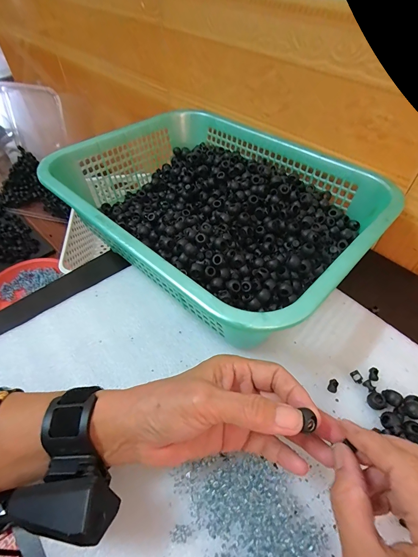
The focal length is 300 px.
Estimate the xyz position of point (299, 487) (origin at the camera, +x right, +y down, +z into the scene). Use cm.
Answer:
(7.4, 17.1, 24.7)

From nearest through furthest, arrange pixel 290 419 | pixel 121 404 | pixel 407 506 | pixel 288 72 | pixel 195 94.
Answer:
pixel 407 506
pixel 290 419
pixel 121 404
pixel 288 72
pixel 195 94

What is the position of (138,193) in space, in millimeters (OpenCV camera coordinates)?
(-113, -138, 488)

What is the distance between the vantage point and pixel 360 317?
359 millimetres

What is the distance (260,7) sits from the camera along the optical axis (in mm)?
376

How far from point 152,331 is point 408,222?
35.4 cm

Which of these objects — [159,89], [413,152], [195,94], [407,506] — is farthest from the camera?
[159,89]

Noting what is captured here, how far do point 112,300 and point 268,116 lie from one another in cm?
36.5

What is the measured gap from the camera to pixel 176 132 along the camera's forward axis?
0.520 meters

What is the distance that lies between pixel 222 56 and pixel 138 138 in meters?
0.184

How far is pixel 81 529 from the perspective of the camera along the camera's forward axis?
179 mm

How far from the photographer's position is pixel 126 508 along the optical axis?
23.9cm

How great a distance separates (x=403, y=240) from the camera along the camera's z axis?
1.339ft

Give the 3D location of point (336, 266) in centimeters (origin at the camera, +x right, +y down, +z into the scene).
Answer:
(11.4, -1.0, 27.1)

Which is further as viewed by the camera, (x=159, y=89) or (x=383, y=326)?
(x=159, y=89)

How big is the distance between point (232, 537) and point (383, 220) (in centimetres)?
31.5

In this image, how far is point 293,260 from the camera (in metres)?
0.337

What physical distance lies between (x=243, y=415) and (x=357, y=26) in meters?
0.397

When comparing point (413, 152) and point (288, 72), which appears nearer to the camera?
point (413, 152)

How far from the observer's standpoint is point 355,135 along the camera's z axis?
381mm

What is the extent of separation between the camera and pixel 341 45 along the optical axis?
33.9 cm

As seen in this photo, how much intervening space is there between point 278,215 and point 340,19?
8.47 inches

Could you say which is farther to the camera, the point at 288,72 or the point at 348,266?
the point at 288,72
